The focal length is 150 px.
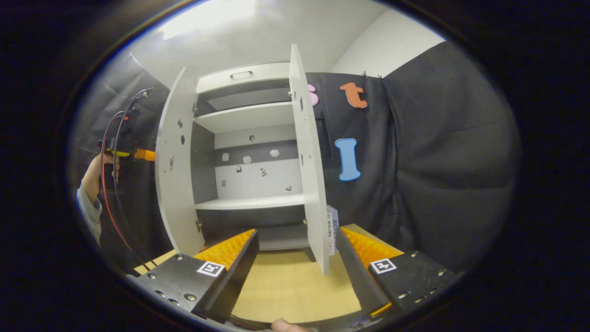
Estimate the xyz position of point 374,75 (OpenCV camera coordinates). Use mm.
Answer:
(809, -1095, 1058)

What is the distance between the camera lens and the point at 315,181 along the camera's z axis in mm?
317

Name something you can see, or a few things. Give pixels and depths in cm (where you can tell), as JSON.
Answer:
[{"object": "white shelves", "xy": [251, 201]}, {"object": "back panel", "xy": [258, 177], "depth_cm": 84.8}]

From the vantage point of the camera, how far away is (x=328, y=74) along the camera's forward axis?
986 mm

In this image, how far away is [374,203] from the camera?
98.6 cm

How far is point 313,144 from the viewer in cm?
30.6

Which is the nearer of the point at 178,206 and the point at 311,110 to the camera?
the point at 311,110

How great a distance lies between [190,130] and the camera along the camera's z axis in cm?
52.8

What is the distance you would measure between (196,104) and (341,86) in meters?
1.026

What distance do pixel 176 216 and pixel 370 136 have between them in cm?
122.9

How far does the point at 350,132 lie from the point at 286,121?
46.4 centimetres

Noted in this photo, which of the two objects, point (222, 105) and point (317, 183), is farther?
point (222, 105)

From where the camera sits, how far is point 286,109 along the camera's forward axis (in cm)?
63.0

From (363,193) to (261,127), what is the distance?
0.860 metres

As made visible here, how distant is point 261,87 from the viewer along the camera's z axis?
628 mm

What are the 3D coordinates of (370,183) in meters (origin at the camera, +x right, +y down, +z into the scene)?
(0.537, 0.111, 0.958)

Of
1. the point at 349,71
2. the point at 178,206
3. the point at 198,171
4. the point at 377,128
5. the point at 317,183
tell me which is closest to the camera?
the point at 317,183

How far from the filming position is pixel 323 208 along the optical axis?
0.988ft
